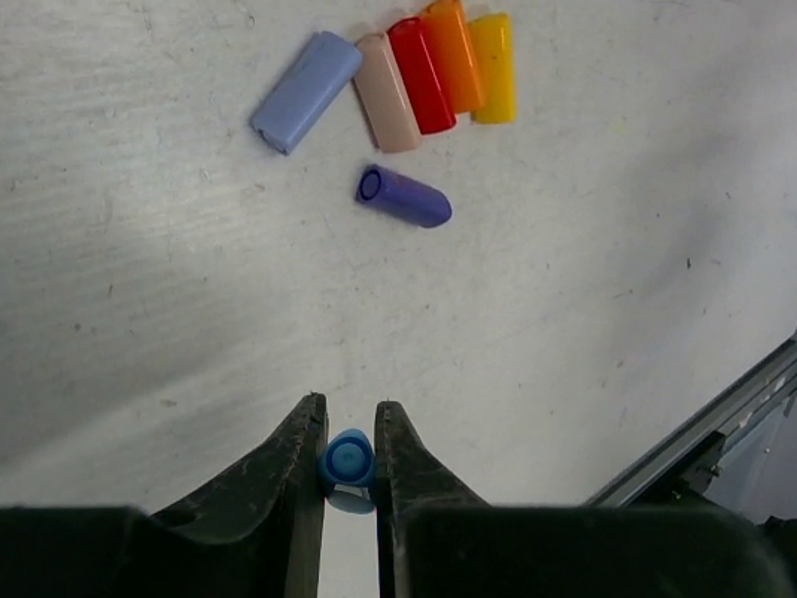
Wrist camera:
the beige cap width estimate:
1.2cm.
longest extent of the beige cap:
3.1cm.
